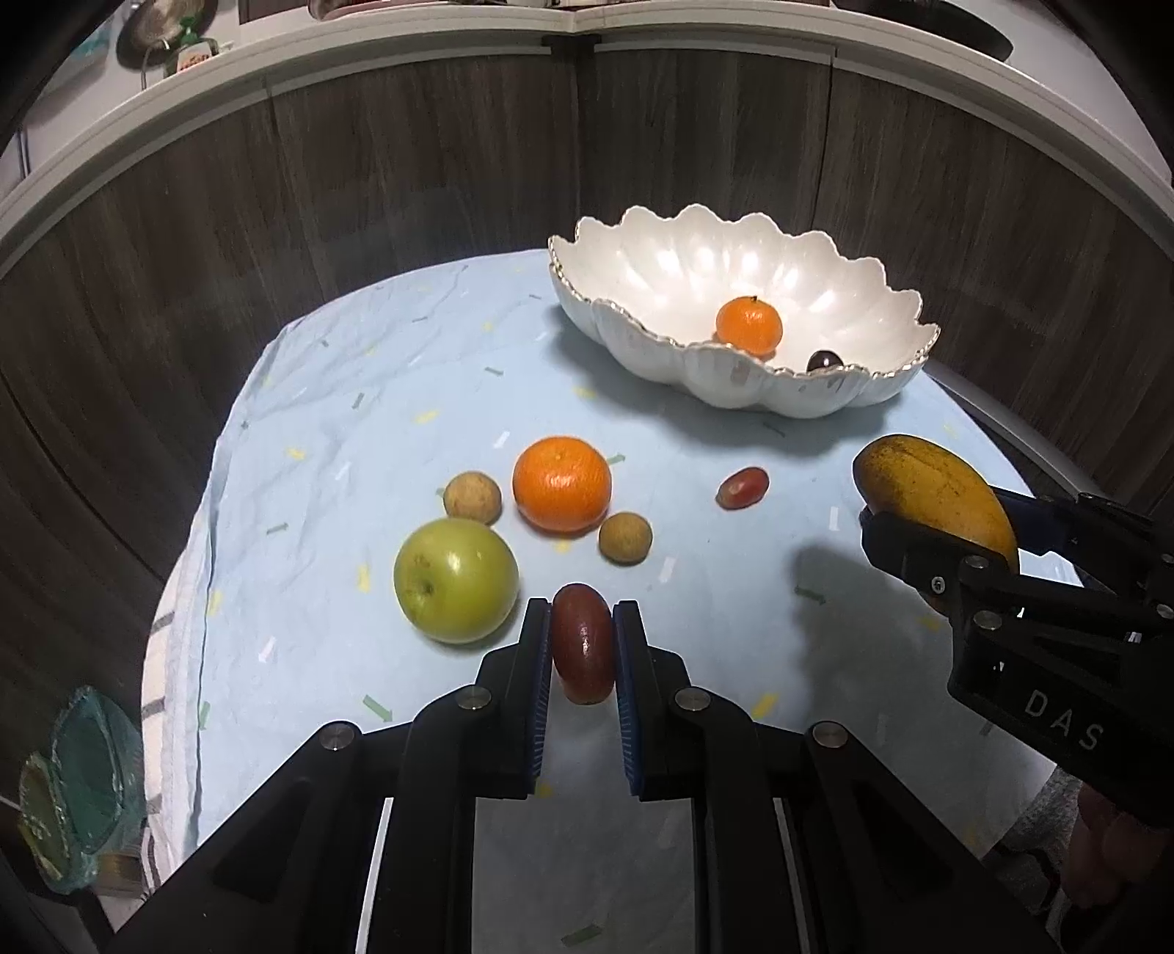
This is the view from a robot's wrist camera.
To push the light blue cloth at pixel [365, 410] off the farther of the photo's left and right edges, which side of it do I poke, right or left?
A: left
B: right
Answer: A
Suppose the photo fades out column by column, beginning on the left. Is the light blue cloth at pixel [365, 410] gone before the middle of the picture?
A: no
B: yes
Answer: B
